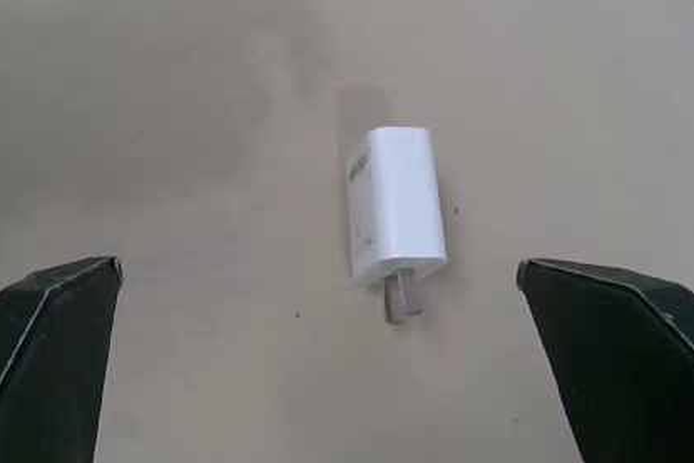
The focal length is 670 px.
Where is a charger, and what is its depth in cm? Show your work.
Position in the image: (397, 203)
Edge pixels: (389, 127), (403, 318)
Size in pixels = √((403 - 389)² + (318 - 127)²) = 192 px
Actual size ≈ 6.6 cm
Distance from the camera = focal length × actual size / size in pixels = 670 × 6.6 / 192 = 23.0 cm
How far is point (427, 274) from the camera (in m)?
0.239
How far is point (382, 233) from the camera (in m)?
0.213
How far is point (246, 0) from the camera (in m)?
0.274
